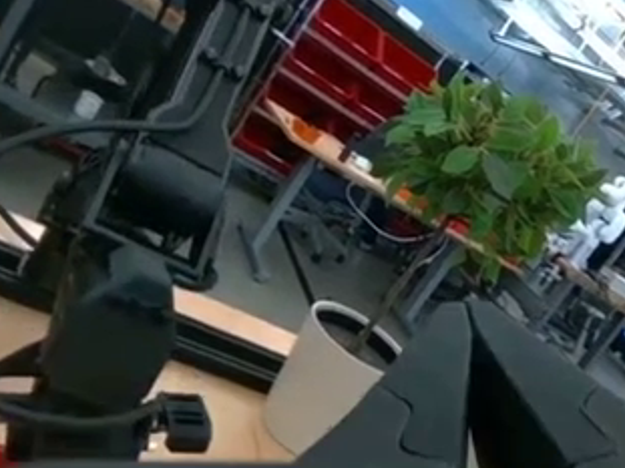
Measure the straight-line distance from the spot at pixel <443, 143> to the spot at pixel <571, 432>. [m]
I'd say 0.49 m.
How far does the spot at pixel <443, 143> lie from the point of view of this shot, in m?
I'd say 0.53 m.
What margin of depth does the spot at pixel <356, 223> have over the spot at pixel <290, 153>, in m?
About 0.59 m further away.
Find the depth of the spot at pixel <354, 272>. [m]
I'd say 4.35 m.
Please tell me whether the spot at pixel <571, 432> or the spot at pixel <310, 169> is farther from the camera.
The spot at pixel <310, 169> is further away.
